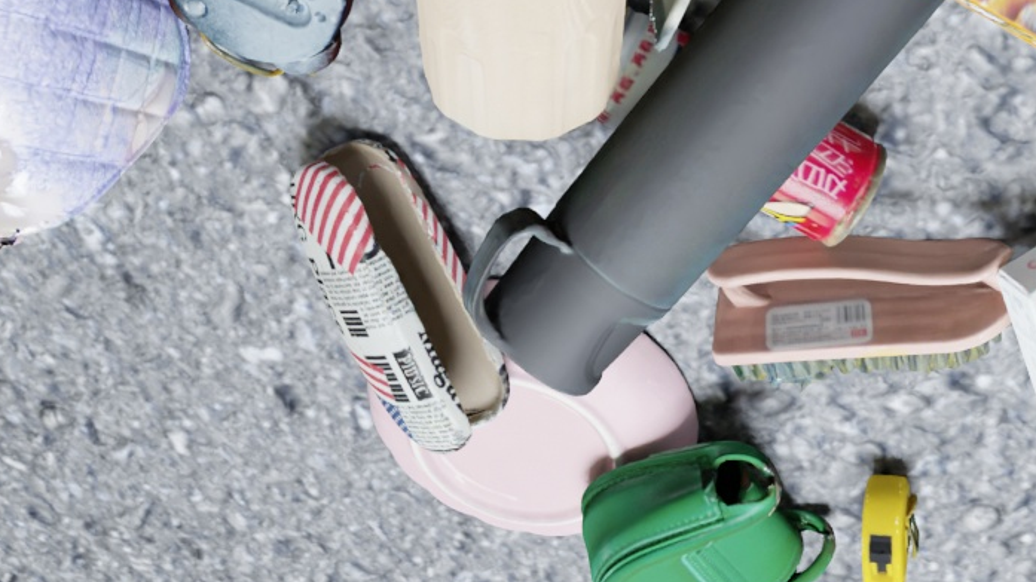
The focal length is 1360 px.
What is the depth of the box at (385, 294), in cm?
67.6
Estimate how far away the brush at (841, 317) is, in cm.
64.6
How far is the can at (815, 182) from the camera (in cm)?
60.7
